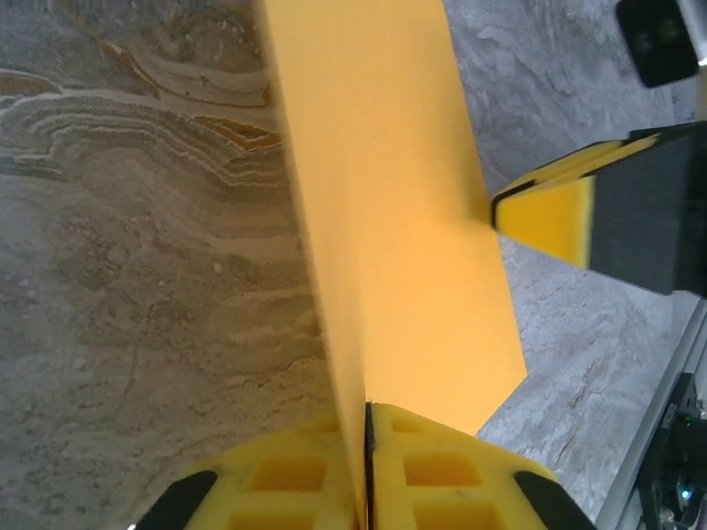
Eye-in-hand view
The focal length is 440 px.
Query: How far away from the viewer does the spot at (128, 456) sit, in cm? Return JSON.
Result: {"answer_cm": 9.6}
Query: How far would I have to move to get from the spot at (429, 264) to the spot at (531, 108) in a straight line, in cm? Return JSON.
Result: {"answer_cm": 14.6}
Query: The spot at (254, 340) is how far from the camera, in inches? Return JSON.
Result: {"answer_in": 4.7}
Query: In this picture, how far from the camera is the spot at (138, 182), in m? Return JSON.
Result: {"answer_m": 0.102}
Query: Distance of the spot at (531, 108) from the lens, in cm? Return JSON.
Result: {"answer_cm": 25.5}
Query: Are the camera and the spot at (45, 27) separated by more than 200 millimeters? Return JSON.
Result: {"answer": false}
